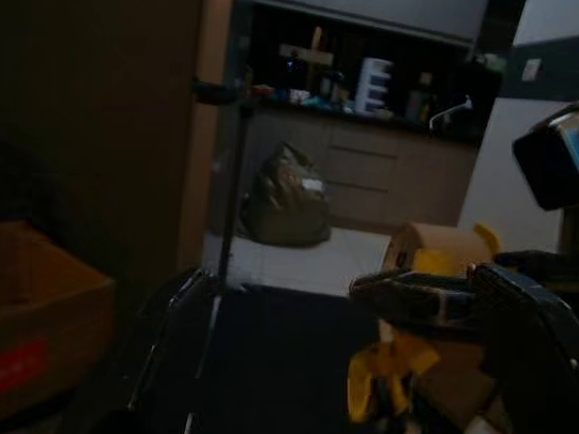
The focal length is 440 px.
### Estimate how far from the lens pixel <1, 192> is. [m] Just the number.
0.860

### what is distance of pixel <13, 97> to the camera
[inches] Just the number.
35.5

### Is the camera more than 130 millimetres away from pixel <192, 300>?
no

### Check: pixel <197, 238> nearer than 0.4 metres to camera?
no

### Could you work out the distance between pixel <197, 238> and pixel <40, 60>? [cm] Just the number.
46.7

